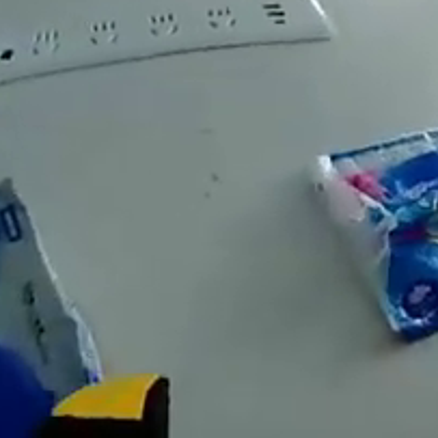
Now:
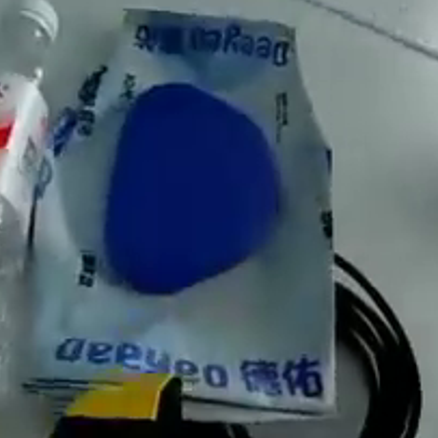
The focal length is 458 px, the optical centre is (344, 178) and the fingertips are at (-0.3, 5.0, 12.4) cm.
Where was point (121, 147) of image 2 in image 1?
out of view
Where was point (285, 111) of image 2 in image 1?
[36, 311]
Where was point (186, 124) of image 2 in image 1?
out of view
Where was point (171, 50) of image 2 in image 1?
out of view
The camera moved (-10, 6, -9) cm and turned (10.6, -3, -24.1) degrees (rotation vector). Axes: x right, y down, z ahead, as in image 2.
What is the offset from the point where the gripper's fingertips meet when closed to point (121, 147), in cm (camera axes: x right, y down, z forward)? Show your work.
Match in image 1: out of view, so can't triangulate
Estimated depth ≈ 18.4 cm
Right of the camera ≈ -9.8 cm
Down from the camera ≈ -1.4 cm
From the fingertips = (right, down, depth) − fingertips = (-9.8, -1.4, 18.4) − (-0.3, 5.0, 12.4) = (-9.5, -6.4, 6.0) cm
Is that point where the fingertips would close? no
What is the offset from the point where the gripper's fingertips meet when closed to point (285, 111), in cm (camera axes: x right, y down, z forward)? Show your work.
Match in image 1: (36, 311)
Lens distortion: too large to triangulate
Estimated depth ≈ 23.5 cm
Right of the camera = (x − centre x) × depth ÷ focal length = (285 − 344) × 23.5 ÷ 458 = -3.0 cm
Down from the camera = (y − centre y) × depth ÷ focal length = (111 − 178) × 23.5 ÷ 458 = -3.4 cm
From the fingertips = (right, down, depth) − fingertips = (-3.0, -3.4, 23.5) − (-0.3, 5.0, 12.4) = (-2.7, -8.4, 11.1) cm
Is that point where the fingertips would close? no
